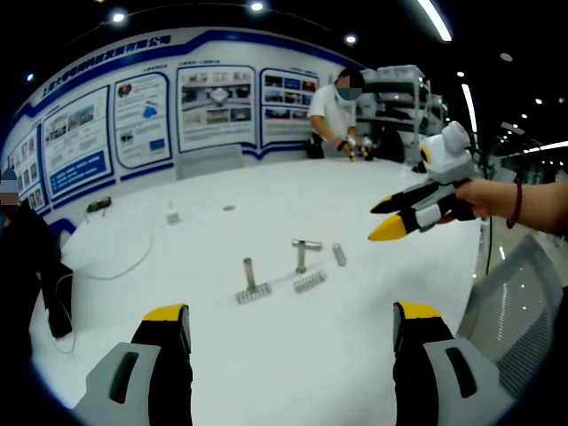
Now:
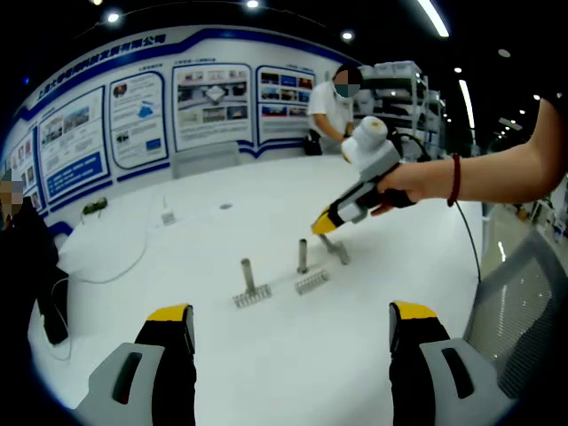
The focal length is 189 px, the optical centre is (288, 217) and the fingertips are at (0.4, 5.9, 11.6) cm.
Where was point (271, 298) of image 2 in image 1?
[271, 296]
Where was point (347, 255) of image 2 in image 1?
[344, 256]
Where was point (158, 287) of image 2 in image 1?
[162, 284]
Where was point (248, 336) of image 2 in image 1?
[249, 331]
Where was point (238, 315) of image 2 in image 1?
[239, 311]
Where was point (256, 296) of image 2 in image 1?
[257, 294]
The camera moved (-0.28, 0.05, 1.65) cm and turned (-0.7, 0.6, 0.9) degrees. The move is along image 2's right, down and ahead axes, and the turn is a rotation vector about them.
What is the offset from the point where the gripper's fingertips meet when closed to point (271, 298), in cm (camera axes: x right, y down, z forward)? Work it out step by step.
In image 1: (271, 296)
Lens distortion: small
With the camera's turn undone = (271, 296) rotated by (0.7, -0.6, -0.9) degrees = (270, 294)
Shift in y = 294 - 298 = -4 px, too small to triangulate
Depth: about 24.0 cm
Right of the camera: about -2.3 cm
Down from the camera: about 11.0 cm
From the fingertips = (right, down, depth) - fingertips = (-2.3, 11.0, 24.0) - (0.4, 5.9, 11.6) = (-2.7, 5.1, 12.4) cm
Between the fingers? no
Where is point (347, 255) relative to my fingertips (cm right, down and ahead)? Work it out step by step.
In image 1: (344, 256)
Lens distortion: small
With the camera's turn undone = (344, 256) rotated by (0.7, -0.6, -0.9) degrees = (342, 253)
Shift in x = 342 - 347 = -5 px, too small to triangulate
Depth: about 30.8 cm
Right of the camera: about 10.1 cm
Down from the camera: about 6.4 cm
From the fingertips = (right, down, depth) - fingertips = (10.1, 6.4, 30.8) - (0.4, 5.9, 11.6) = (9.7, 0.5, 19.2) cm
Between the fingers? no
